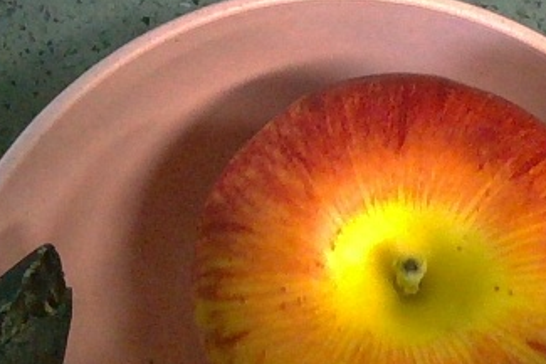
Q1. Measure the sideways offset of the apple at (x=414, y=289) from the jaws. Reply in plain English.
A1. About 1.0 centimeters to the right, I think.

